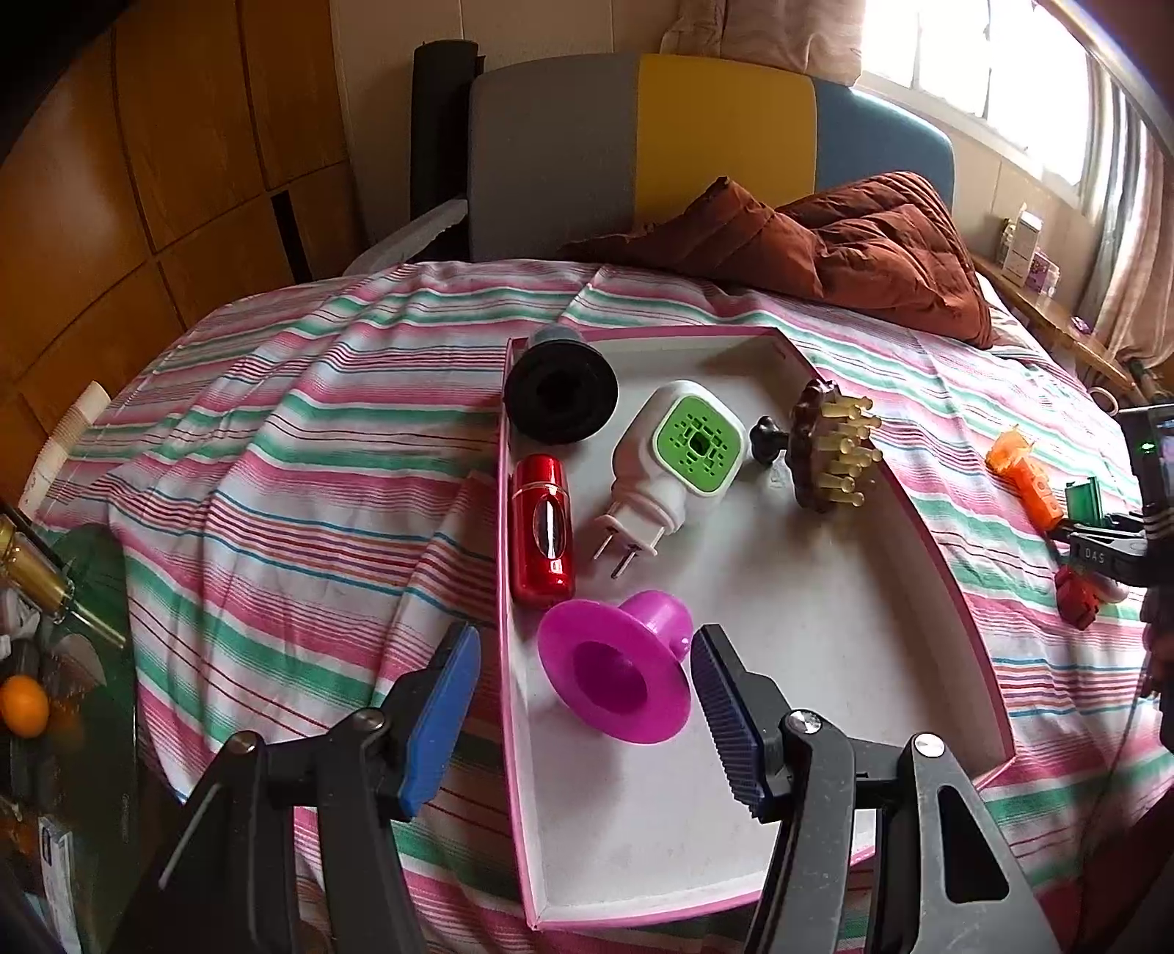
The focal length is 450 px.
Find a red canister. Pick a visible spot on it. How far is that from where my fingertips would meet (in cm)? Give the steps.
Where the fingertips would meet: pixel (582, 630), depth ≈ 13.1 cm
Red canister: pixel (540, 505), depth ≈ 18.8 cm
Forward = object depth - fingertip depth = 18.8 - 13.1 = 5.7 cm
Right of the fingertips ≈ -1.8 cm
Down from the fingertips ≈ -3.8 cm
Total distance = sqrt(forward^2 + right^2 + down^2) = sqrt(5.7^2 + (-1.8)^2 + (-3.8)^2) = 7.1 cm
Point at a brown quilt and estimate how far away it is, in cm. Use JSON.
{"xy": [878, 246], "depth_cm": 35.9}
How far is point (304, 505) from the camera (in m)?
0.234
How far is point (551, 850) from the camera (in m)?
0.123
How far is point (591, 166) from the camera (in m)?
0.734
